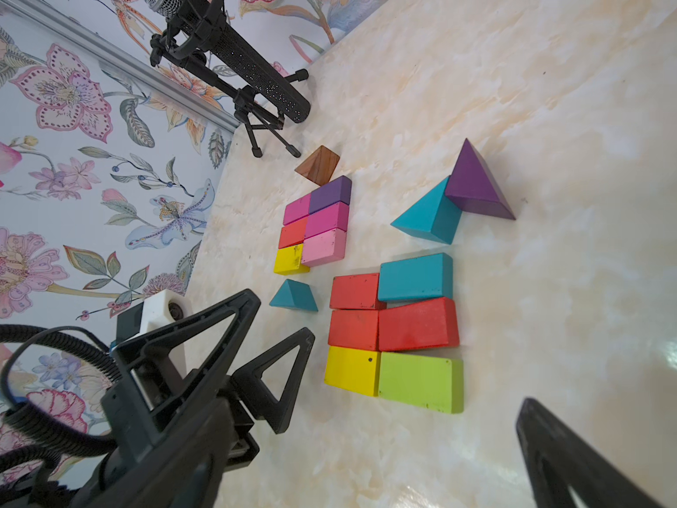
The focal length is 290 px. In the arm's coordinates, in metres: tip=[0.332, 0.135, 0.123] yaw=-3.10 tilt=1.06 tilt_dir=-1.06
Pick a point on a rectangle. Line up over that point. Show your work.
Rectangle: pixel (422, 382)
Where the gripper would land: (495, 409)
Offset right in the image ≈ -0.040 m
Offset up in the image ≈ 0.015 m
Image right, in the arm's axes = (cos(yaw), sin(yaw)) = (cos(-3.10), sin(-3.10)) = (-0.999, -0.042)
Image up, in the arm's axes = (-sin(yaw), cos(yaw)) = (0.042, -0.999)
Move = offset right × image right + offset up × image up = -0.040 × (-0.999, -0.042) + 0.015 × (0.042, -0.999) = (0.041, -0.013) m
New position = tip + move = (0.332, 0.135) + (0.041, -0.013) = (0.373, 0.122) m
Distance to move = √(0.041² + (-0.013)²) = 0.043 m
Lined up already (within 0.02 m)? 0.043 ≥ 0.02, so no
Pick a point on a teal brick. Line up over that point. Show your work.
Teal brick: pixel (419, 278)
Where the gripper would land: (495, 409)
Offset right in the image ≈ -0.037 m
Offset up in the image ≈ 0.082 m
Image right, in the arm's axes = (cos(yaw), sin(yaw)) = (cos(-3.10), sin(-3.10)) = (-0.999, -0.042)
Image up, in the arm's axes = (-sin(yaw), cos(yaw)) = (0.042, -0.999)
Move = offset right × image right + offset up × image up = -0.037 × (-0.999, -0.042) + 0.082 × (0.042, -0.999) = (0.040, -0.080) m
New position = tip + move = (0.332, 0.135) + (0.040, -0.080) = (0.372, 0.055) m
Distance to move = √(0.040² + (-0.080)²) = 0.089 m
Lined up already (within 0.02 m)? 0.089 ≥ 0.02, so no
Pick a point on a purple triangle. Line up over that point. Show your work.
Purple triangle: pixel (475, 192)
Where the gripper would land: (495, 409)
Offset right in the image ≈ 0.018 m (measured in the arm's xy plane; from this camera angle, the point appears left of the landing spot)
Offset up in the image ≈ 0.119 m
Image right, in the arm's axes = (cos(yaw), sin(yaw)) = (cos(-3.10), sin(-3.10)) = (-0.999, -0.042)
Image up, in the arm's axes = (-sin(yaw), cos(yaw)) = (0.042, -0.999)
Move = offset right × image right + offset up × image up = 0.018 × (-0.999, -0.042) + 0.119 × (0.042, -0.999) = (-0.013, -0.120) m
New position = tip + move = (0.332, 0.135) + (-0.013, -0.120) = (0.319, 0.015) m
Distance to move = √((-0.013)² + (-0.120)²) = 0.121 m
Lined up already (within 0.02 m)? 0.121 ≥ 0.02, so no
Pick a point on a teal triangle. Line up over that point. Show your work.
Teal triangle: pixel (431, 217)
Where the gripper would land: (495, 409)
Offset right in the image ≈ -0.014 m
Offset up in the image ≈ 0.114 m
Image right, in the arm's axes = (cos(yaw), sin(yaw)) = (cos(-3.10), sin(-3.10)) = (-0.999, -0.042)
Image up, in the arm's axes = (-sin(yaw), cos(yaw)) = (0.042, -0.999)
Move = offset right × image right + offset up × image up = -0.014 × (-0.999, -0.042) + 0.114 × (0.042, -0.999) = (0.019, -0.113) m
New position = tip + move = (0.332, 0.135) + (0.019, -0.113) = (0.351, 0.022) m
Distance to move = √(0.019² + (-0.113)²) = 0.115 m
Lined up already (within 0.02 m)? 0.115 ≥ 0.02, so no
